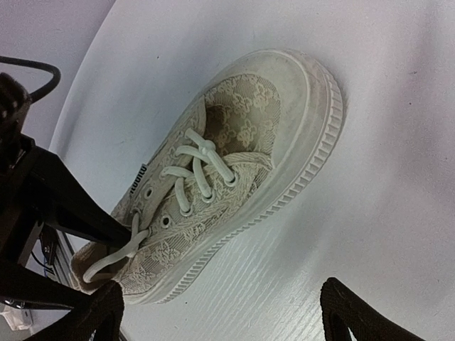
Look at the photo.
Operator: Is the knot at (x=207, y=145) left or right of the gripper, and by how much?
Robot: 1.0 centimeters left
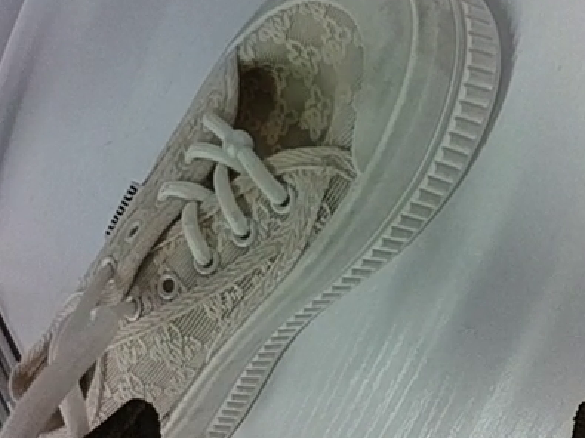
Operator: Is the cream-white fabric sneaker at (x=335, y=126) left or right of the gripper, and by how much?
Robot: 1.2 centimeters left
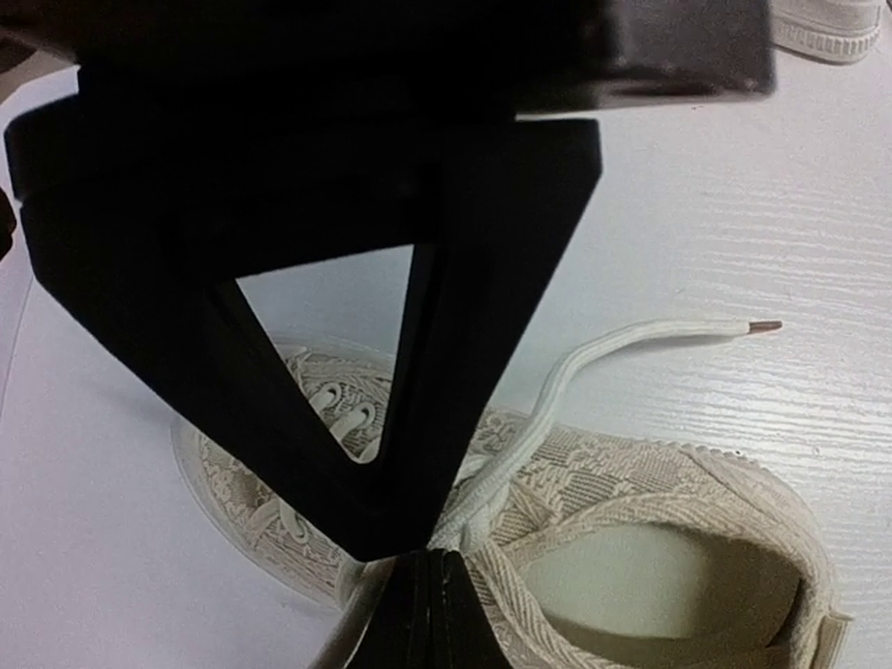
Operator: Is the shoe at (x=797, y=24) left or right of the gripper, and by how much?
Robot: 17.7 centimeters right
